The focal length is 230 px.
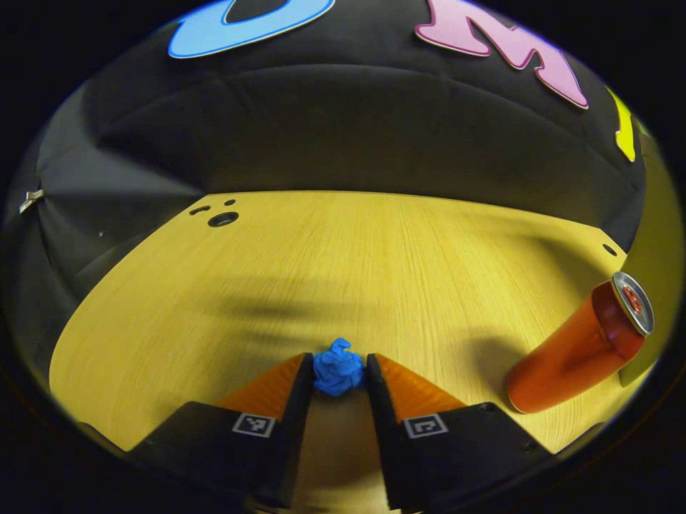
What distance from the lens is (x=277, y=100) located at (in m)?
0.253

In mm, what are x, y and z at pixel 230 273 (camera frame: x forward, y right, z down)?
(228, -123, 20)

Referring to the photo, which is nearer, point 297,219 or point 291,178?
point 297,219

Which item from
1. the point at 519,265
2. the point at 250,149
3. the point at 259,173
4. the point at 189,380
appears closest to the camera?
the point at 189,380

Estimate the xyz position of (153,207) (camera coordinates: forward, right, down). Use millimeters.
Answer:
(362, -411, -127)

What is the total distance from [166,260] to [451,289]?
0.354 meters

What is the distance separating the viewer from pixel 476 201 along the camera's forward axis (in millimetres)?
374

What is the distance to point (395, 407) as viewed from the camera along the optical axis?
0.074m

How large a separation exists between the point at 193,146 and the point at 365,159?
31.5 cm

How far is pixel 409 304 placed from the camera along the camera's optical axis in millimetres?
196

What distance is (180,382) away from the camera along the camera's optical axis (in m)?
0.119

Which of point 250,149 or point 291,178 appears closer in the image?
point 250,149

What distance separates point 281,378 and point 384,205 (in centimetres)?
32.3

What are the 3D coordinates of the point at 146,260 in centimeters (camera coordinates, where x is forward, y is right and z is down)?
(24.7, -29.2, 0.3)

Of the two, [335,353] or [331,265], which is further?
[331,265]

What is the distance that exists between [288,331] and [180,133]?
42.5 cm

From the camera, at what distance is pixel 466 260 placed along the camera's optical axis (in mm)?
249

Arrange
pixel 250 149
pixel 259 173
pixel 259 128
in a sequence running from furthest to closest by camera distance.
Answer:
pixel 259 173 → pixel 250 149 → pixel 259 128

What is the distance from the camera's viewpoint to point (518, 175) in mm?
303

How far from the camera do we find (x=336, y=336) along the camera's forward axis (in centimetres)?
16.8

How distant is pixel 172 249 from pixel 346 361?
305 mm

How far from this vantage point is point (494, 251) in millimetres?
263

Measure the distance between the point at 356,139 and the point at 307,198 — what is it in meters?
0.145
